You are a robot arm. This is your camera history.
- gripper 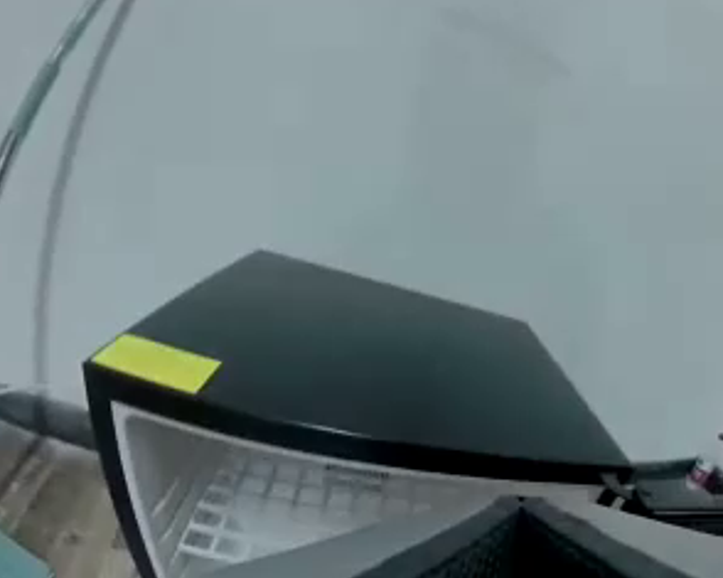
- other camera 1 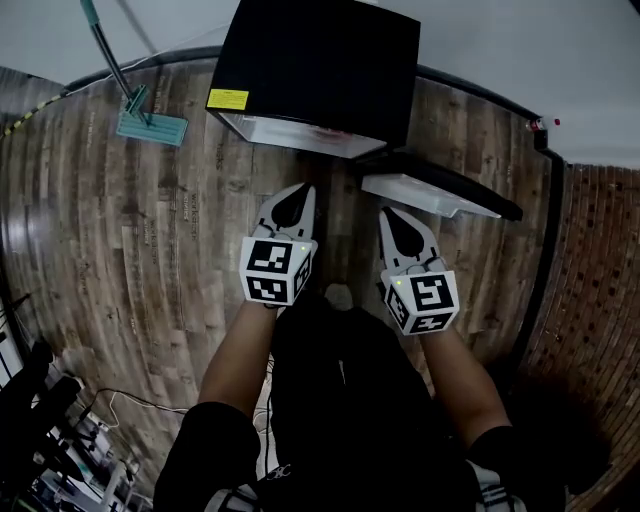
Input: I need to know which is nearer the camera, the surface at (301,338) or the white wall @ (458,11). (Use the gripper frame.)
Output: the surface at (301,338)
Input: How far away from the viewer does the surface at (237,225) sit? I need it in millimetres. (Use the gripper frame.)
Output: 580 mm
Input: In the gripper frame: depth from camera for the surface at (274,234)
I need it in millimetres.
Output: 582 mm
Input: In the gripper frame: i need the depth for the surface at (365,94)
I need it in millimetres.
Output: 522 mm
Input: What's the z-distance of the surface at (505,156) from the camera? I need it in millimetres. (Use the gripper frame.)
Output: 537 mm
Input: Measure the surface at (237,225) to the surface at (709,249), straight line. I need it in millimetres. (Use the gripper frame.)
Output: 893 mm
